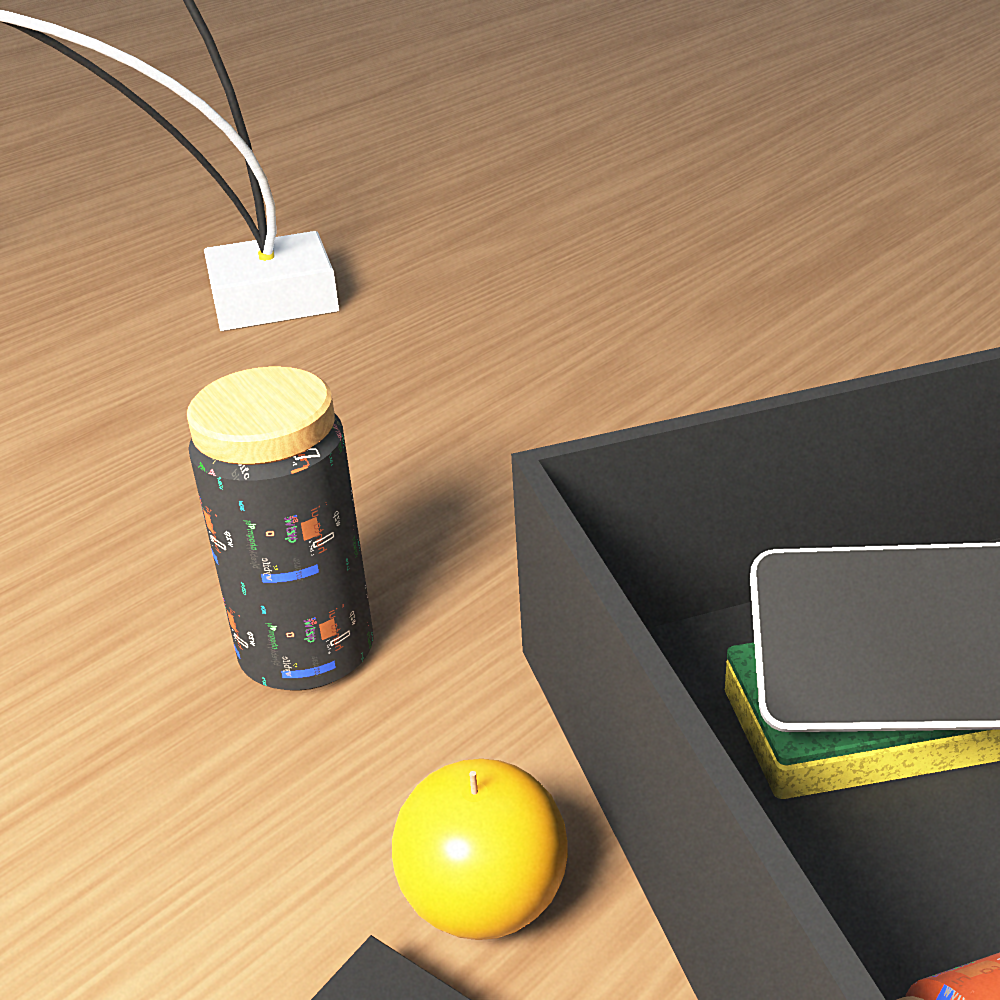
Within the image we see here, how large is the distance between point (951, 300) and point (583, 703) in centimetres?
54.5

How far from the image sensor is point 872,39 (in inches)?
58.72

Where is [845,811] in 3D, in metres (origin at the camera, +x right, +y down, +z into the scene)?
(0.148, 0.134, 0.532)

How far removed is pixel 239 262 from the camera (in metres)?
0.957

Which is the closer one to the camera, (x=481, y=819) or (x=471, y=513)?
(x=481, y=819)

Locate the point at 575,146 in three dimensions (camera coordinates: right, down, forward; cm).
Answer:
(7.6, -35.4, 124.0)

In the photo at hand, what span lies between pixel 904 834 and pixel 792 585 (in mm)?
114

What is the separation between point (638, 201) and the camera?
3.652 feet

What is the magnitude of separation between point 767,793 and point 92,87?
1.300m

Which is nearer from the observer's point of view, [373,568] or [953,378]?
[953,378]

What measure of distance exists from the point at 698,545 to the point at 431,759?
0.168m

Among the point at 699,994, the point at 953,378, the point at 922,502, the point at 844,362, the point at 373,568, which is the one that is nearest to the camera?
the point at 699,994

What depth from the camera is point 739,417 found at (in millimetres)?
579

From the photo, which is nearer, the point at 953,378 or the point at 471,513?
the point at 953,378

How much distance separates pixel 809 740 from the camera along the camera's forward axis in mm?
529

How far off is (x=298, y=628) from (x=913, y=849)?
289 mm

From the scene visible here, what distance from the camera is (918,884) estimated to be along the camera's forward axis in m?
0.500

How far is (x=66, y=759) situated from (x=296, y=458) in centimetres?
18.8

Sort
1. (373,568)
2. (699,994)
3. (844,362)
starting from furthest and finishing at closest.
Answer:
(844,362) > (373,568) > (699,994)

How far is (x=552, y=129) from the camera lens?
1.286 metres

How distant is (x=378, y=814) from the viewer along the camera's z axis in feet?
1.799

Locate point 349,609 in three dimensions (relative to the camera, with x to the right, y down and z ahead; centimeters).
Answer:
(-7.3, 5.3, 59.9)

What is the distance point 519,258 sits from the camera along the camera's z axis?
1.026 metres
